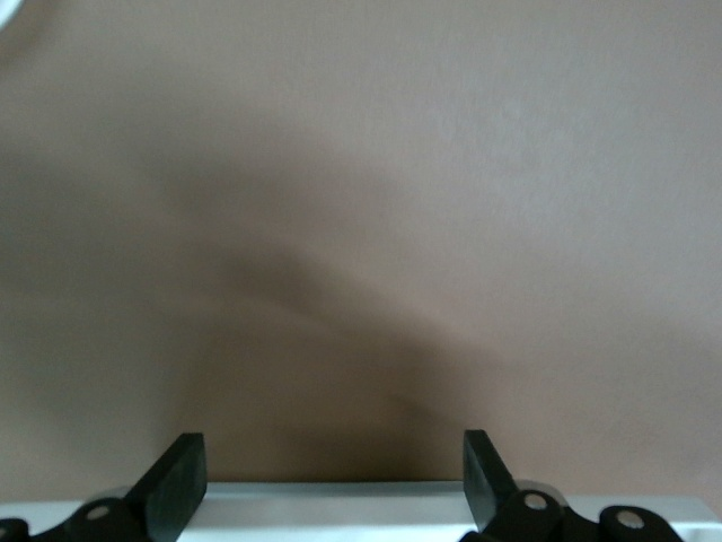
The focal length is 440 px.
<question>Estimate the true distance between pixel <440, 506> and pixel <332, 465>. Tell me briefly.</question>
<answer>Roughly 0.10 meters in a straight line.</answer>
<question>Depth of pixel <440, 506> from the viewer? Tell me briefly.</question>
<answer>About 0.23 meters from the camera.</answer>
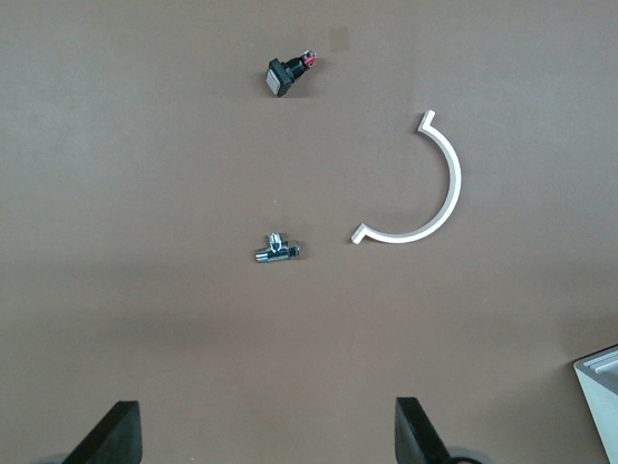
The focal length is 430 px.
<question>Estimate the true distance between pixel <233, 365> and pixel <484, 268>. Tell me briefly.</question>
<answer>Roughly 0.38 meters in a straight line.</answer>
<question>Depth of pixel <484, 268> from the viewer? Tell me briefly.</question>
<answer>About 0.60 meters from the camera.</answer>
